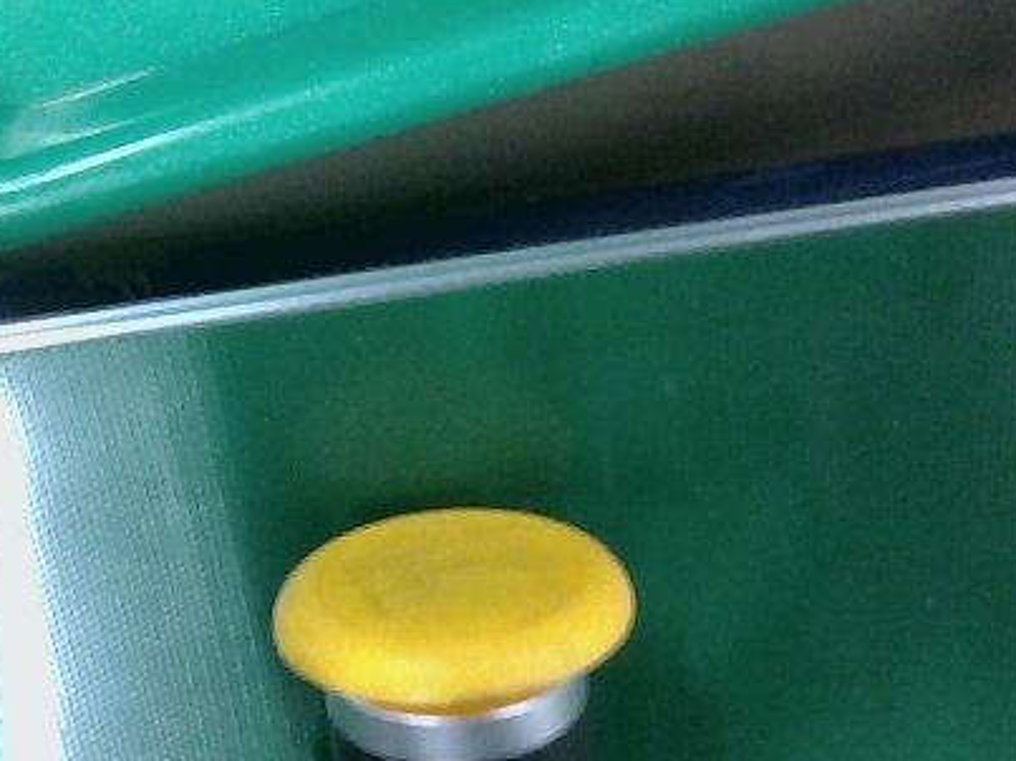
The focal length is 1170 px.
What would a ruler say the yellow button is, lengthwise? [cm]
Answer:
4.1
